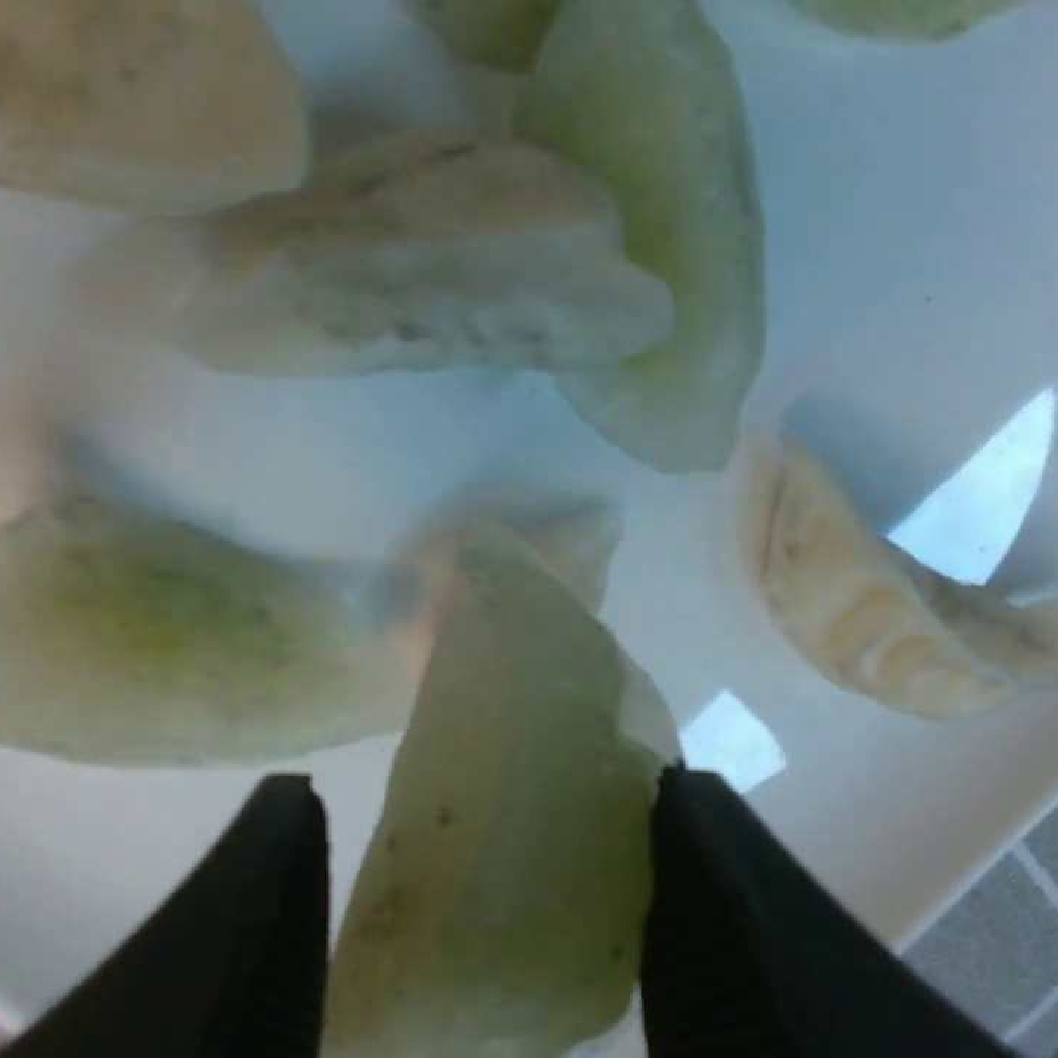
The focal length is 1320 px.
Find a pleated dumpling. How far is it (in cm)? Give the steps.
Location: (894, 619)
Opposite edges: (734, 521), (1036, 686)
Size in the image = sqrt((1036 - 734)**2 + (686 - 521)**2) = 344 px
Physical size ~ 4.5 cm
Distance = focal length * physical size / size in the image = 1320 * 4.5 / 344 = 17.3 cm
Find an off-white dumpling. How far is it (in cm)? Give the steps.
Location: (396, 281)
Opposite edges: (91, 265), (623, 242)
Size in the image = sqrt((623 - 91)**2 + (265 - 242)**2) = 532 px
Physical size ~ 6.3 cm
Distance = focal length * physical size / size in the image = 1320 * 6.3 / 532 = 15.6 cm
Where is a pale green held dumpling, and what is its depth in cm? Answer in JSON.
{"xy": [495, 866], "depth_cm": 12.2}
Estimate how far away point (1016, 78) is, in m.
0.187
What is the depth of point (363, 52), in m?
0.160
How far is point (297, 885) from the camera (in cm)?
9.8
